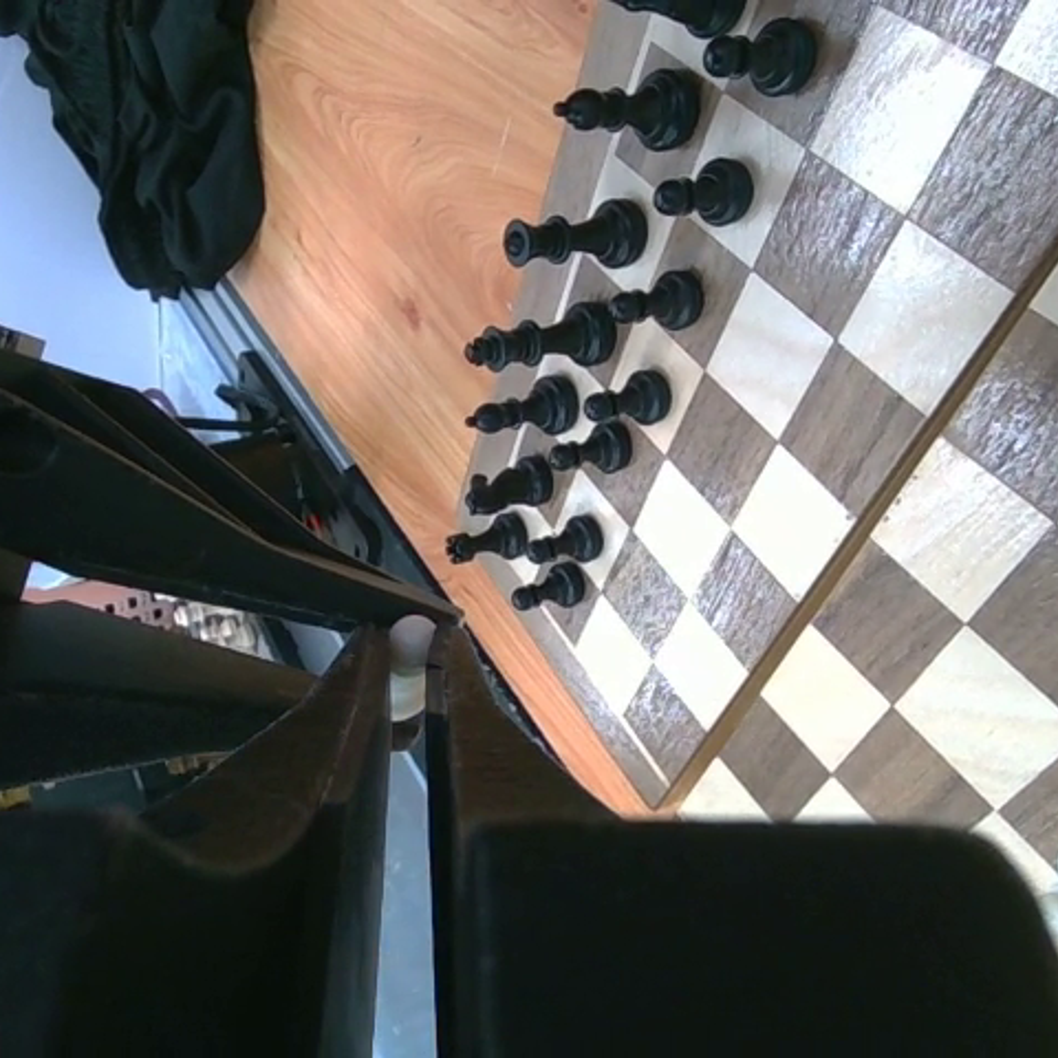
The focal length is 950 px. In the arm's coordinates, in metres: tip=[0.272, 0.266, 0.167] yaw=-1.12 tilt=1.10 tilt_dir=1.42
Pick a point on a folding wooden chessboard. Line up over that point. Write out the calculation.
Folding wooden chessboard: pixel (988, 605)
Spot straight below the gripper: (413, 648)
Gap right in the picture ~ 0.023 m
Gap up in the picture ~ -0.013 m, ignoring height (the point only appears above the landing spot because of the viewpoint)
Picture right, in the arm's axes = (cos(yaw), sin(yaw)) = (cos(-1.12), sin(-1.12)) = (0.436, -0.900)
Picture up, in the arm's axes = (-sin(yaw), cos(yaw)) = (0.900, 0.436)
Move = gap right * picture right + gap up * picture up = 0.023 * (0.436, -0.900) + (-0.013) * (0.900, 0.436) = (-0.002, -0.026) m
Target = tip + move = (0.272, 0.266) + (-0.002, -0.026) = (0.270, 0.240) m
Distance to move = sqrt((-0.002)**2 + (-0.026)**2) = 0.026 m
Lined up before the move (within 0.02 m)? 0.026 >= 0.02, so no
